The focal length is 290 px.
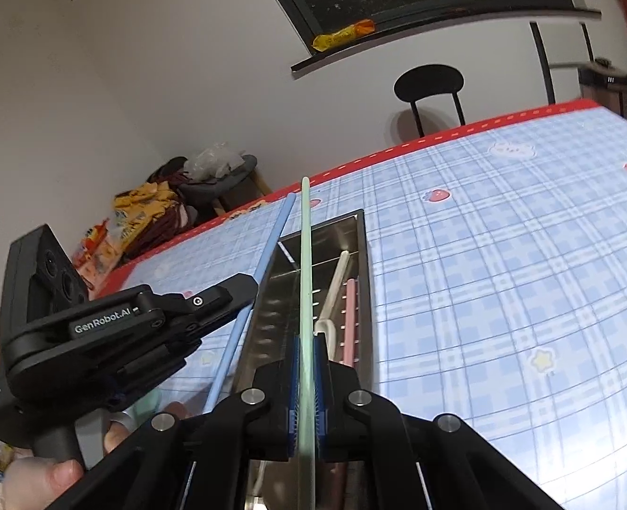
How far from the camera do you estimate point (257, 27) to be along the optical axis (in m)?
0.86

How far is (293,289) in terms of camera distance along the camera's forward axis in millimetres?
275

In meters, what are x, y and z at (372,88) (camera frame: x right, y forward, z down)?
(0.232, 0.981, -0.648)

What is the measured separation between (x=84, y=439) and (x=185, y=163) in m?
1.17

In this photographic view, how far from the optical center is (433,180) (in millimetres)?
317

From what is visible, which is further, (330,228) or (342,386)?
(330,228)

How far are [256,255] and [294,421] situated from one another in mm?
314

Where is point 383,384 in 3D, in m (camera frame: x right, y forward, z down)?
(0.046, 0.171, 0.084)

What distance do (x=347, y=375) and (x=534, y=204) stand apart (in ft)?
0.82

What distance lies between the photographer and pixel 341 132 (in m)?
1.11

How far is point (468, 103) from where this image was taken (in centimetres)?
94.4

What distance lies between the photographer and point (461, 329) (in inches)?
6.81

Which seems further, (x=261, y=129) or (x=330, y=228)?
(x=261, y=129)

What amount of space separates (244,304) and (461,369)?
0.14m

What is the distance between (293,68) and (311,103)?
0.545 feet

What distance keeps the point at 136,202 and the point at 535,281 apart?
3.773 feet

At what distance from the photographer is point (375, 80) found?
0.96m

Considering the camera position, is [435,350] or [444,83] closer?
[435,350]

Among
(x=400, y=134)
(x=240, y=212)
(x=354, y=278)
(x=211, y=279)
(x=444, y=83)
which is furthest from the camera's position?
(x=400, y=134)

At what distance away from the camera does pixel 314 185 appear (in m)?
0.46

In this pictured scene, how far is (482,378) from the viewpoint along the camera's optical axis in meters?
0.14

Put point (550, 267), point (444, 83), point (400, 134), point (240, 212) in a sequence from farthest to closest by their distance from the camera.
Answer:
point (400, 134), point (444, 83), point (240, 212), point (550, 267)

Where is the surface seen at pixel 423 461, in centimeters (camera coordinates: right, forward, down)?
(3.2, 6.2, 5.7)
